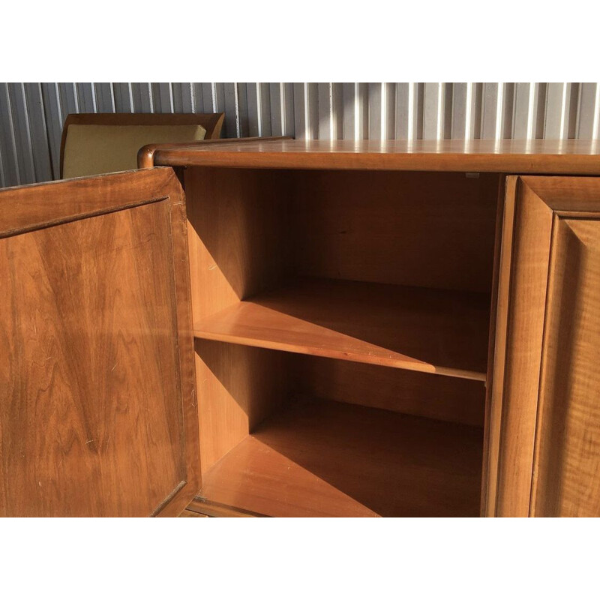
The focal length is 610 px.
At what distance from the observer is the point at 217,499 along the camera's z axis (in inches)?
43.6

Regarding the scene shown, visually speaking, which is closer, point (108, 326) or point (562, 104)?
point (108, 326)

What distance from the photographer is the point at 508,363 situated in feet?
2.57

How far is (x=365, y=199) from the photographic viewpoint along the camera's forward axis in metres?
1.32

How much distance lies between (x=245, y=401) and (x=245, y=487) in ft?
0.66

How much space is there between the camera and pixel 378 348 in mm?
973

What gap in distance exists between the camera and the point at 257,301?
1.23 m

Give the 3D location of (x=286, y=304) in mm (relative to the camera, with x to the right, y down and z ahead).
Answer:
(-28, 8, 1216)

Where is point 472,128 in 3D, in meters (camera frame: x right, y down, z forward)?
(0.35, -0.34, 1.23)

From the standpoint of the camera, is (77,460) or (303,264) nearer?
(77,460)

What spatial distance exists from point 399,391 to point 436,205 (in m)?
0.44

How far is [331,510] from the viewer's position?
1.07 metres

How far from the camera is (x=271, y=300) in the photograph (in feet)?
4.07

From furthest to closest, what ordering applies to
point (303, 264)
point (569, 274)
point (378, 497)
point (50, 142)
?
point (50, 142)
point (303, 264)
point (378, 497)
point (569, 274)

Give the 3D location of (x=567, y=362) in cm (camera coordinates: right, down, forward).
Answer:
(33, 8, 75)

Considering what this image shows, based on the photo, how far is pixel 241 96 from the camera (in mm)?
1447

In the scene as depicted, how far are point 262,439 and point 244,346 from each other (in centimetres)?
21

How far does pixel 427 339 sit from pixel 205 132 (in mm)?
725

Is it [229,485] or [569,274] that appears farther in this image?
[229,485]

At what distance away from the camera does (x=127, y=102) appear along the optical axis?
1.63 m

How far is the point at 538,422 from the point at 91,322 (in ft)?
1.91

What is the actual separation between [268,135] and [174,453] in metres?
0.78

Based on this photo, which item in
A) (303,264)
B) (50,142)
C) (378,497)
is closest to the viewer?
(378,497)
